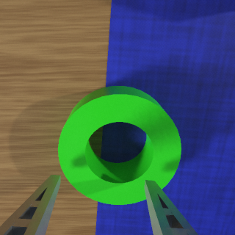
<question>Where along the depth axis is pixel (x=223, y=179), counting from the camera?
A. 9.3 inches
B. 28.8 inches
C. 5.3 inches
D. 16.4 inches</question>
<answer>C</answer>
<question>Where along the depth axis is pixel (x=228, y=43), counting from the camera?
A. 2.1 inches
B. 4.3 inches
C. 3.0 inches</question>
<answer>B</answer>
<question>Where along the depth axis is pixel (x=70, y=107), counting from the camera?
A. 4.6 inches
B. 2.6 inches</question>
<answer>A</answer>
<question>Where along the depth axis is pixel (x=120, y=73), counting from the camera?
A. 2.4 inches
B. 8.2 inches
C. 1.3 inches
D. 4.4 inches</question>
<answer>D</answer>
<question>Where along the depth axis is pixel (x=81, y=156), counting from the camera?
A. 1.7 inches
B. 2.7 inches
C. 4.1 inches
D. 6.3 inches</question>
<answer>C</answer>
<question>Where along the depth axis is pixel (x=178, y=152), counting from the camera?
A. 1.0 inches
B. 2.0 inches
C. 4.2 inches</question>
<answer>C</answer>
